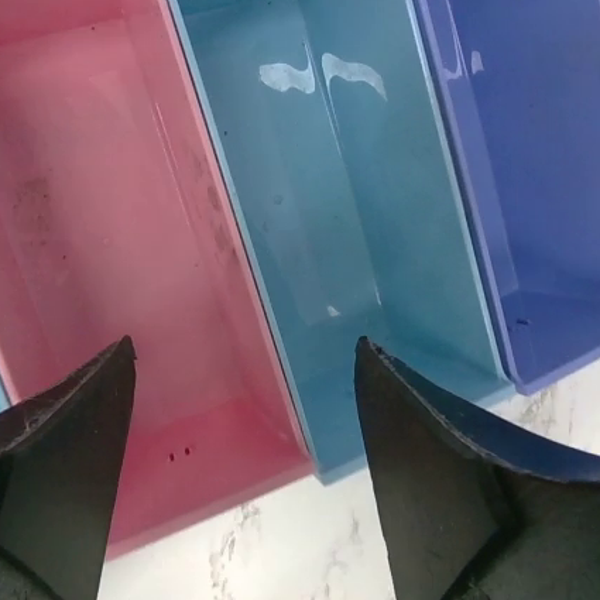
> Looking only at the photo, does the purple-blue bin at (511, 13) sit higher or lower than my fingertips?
higher
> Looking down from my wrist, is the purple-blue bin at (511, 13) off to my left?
no
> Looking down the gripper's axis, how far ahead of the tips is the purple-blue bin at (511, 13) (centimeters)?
14.9 cm
